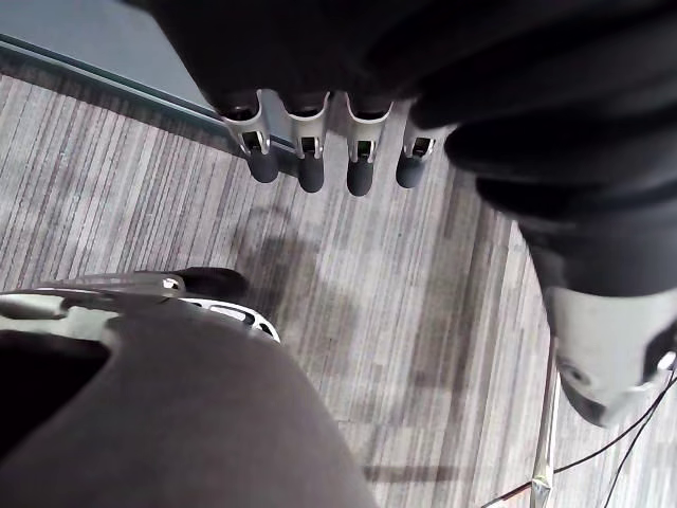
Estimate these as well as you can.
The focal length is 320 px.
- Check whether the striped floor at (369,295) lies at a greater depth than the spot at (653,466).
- No
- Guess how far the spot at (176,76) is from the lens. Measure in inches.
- The depth is 16.7 inches.
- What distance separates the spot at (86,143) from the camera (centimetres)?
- Somewhere near 50.6 centimetres.
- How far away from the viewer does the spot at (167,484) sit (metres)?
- I'd estimate 0.073 metres.
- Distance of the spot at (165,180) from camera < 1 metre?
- Yes
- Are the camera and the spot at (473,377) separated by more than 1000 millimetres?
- No
